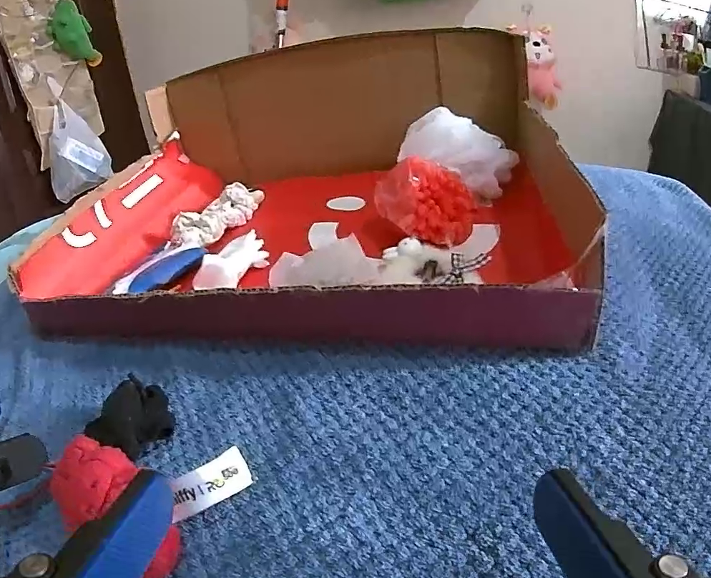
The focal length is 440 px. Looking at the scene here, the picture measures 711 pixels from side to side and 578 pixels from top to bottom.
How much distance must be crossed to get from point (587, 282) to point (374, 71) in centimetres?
29.2

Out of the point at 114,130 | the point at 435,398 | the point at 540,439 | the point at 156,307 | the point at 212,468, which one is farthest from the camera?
the point at 114,130

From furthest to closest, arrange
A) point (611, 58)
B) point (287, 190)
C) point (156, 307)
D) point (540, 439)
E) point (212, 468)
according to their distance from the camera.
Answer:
1. point (611, 58)
2. point (287, 190)
3. point (156, 307)
4. point (540, 439)
5. point (212, 468)

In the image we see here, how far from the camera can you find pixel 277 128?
412mm

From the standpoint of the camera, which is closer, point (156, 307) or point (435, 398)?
point (435, 398)

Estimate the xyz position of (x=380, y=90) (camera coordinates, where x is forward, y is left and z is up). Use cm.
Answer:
(37.3, -2.2, 18.3)

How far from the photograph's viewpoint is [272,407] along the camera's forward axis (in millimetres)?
186

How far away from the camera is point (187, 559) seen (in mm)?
126

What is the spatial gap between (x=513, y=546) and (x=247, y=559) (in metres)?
0.09

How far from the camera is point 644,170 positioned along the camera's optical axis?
1132 millimetres

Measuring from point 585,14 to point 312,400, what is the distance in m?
1.31

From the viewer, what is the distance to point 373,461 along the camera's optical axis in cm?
15.5

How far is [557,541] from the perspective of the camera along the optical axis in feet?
0.27

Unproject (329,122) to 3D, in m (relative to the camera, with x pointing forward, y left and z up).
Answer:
(0.400, 0.024, 0.160)

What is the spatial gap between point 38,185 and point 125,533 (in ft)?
4.69

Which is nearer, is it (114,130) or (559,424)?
(559,424)

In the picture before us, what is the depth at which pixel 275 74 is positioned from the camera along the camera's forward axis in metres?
0.38

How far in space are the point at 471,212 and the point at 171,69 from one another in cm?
152.8

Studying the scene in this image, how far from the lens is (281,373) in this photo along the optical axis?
20.3 cm

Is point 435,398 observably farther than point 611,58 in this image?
No

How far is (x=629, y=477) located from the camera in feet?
0.42

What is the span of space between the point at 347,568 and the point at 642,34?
1.42 m

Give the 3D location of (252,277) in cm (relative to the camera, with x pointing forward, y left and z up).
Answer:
(27.4, 6.5, 0.8)
